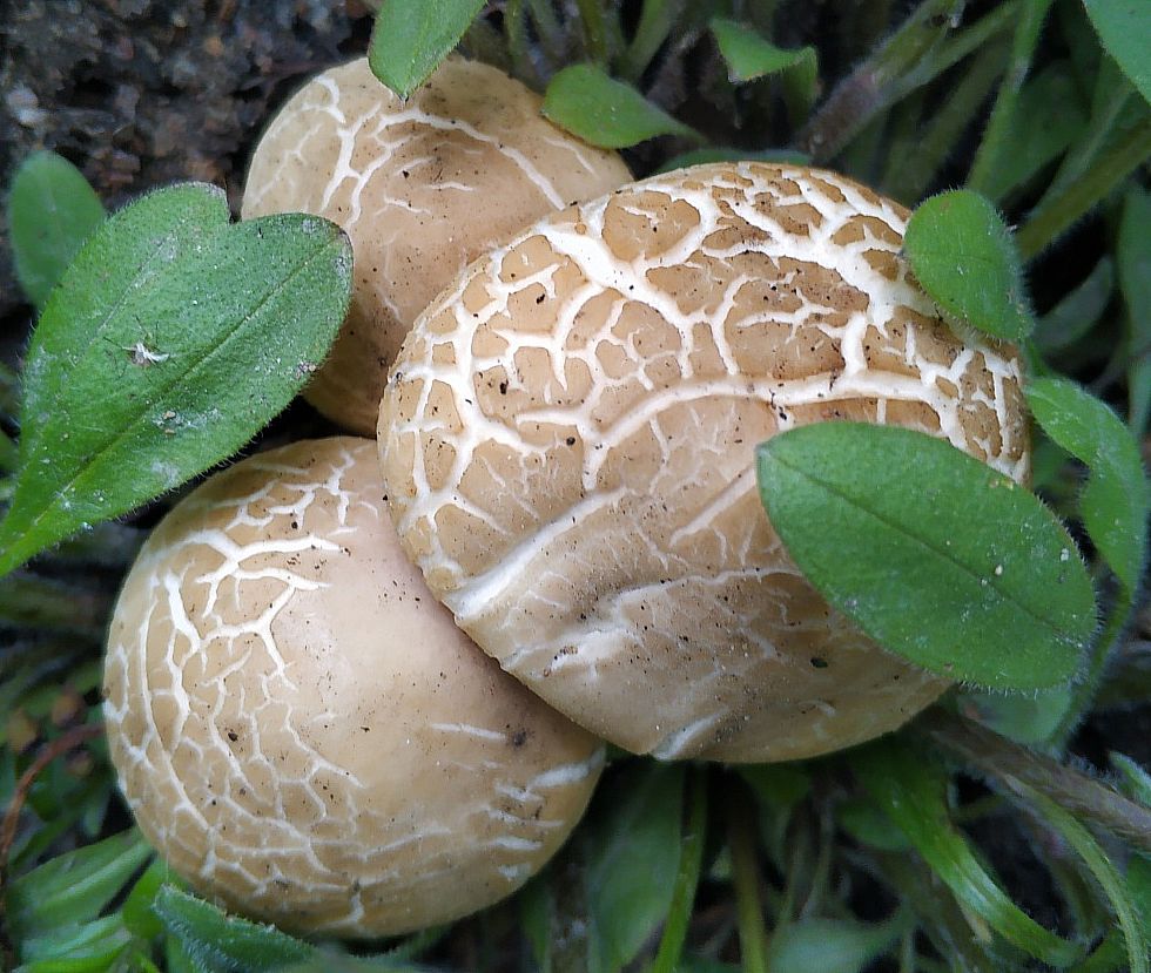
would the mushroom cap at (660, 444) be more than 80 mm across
No.
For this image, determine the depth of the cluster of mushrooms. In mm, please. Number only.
141
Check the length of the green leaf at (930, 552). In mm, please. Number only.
30
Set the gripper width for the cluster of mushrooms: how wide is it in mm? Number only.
87
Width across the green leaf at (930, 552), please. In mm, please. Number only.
16
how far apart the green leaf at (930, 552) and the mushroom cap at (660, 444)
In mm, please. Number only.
25
